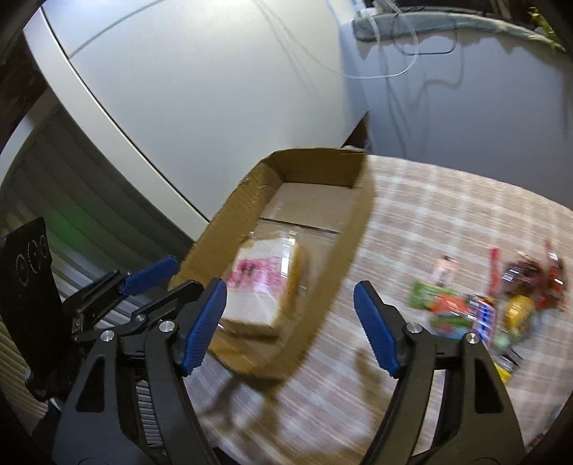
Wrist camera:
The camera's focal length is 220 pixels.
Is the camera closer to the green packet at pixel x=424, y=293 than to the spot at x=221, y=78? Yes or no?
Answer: yes
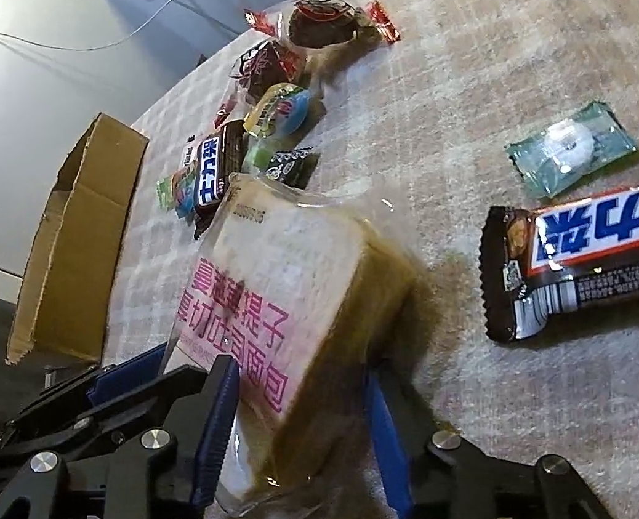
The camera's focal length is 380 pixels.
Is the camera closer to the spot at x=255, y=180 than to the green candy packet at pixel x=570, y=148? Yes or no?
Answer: no
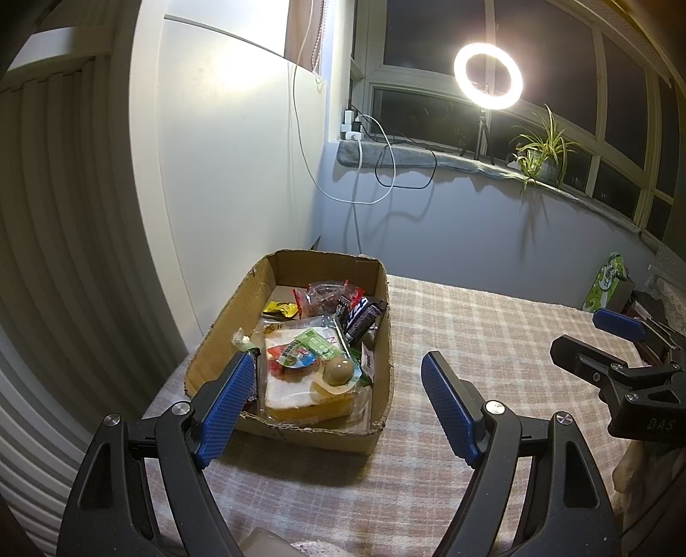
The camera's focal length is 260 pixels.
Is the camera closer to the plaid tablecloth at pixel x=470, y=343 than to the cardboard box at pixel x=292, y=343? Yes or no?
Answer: no
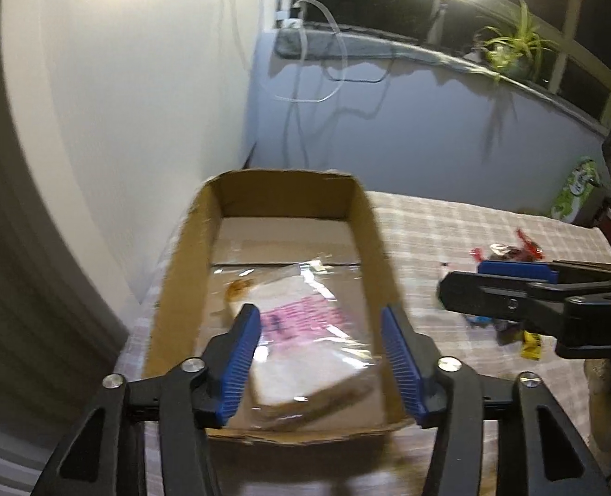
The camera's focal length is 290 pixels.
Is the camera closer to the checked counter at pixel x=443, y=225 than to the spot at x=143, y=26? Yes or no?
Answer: no
